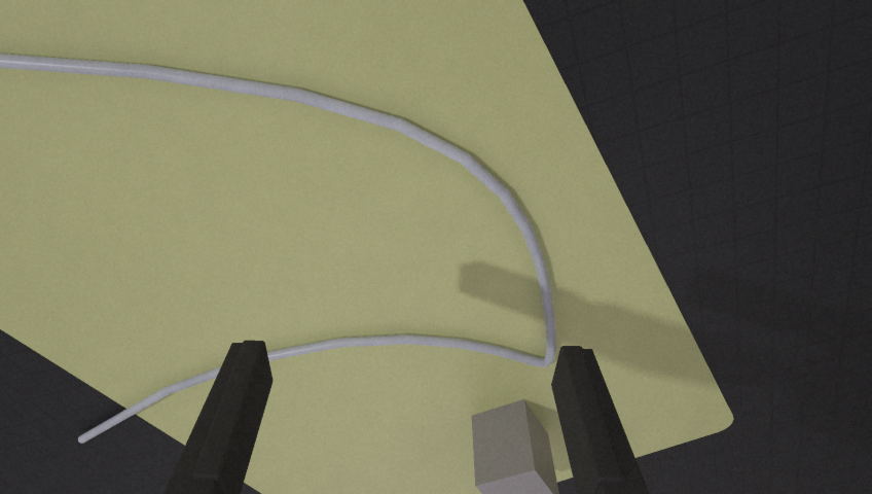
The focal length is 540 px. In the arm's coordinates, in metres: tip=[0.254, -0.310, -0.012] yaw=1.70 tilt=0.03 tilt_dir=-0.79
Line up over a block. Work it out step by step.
Block: pixel (512, 452)
Spot straight below the gripper: (420, 223)
Error right in the image ≈ 0.047 m
Error up in the image ≈ -0.112 m
Image right, in the arm's axes = (cos(yaw), sin(yaw)) = (cos(1.70), sin(1.70)) = (-0.129, 0.992)
Image up, in the arm's axes = (-sin(yaw), cos(yaw)) = (-0.992, -0.129)
Move = error right · image right + error up · image up = 0.047 · (-0.129, 0.992) + (-0.112) · (-0.992, -0.129) = (0.105, 0.061) m
Goal = tip + move = (0.254, -0.310) + (0.105, 0.061) = (0.359, -0.249) m
Distance to move = √(0.105² + 0.061²) = 0.121 m
Lined up already (within 0.02 m)? 0.121 ≥ 0.02, so no
